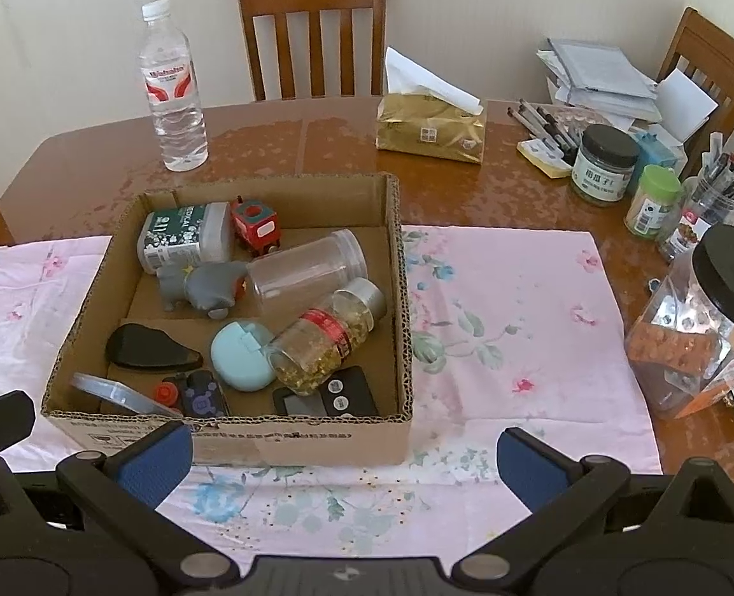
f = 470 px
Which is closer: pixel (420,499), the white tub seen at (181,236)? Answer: pixel (420,499)
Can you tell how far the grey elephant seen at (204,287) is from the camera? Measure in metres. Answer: 0.358 m
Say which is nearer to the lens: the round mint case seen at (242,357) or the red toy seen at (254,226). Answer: the round mint case
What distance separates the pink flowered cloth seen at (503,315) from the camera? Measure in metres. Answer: 0.407 m
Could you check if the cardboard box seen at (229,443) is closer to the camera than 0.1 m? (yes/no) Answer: no
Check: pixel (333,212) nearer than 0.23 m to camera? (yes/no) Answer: no
